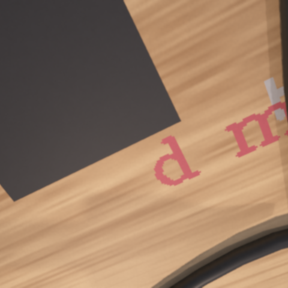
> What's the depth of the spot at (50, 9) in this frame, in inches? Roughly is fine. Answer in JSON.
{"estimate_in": 3}
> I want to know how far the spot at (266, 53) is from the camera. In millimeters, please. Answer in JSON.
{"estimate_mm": 79}
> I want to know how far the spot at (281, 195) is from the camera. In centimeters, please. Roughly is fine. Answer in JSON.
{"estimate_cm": 10}
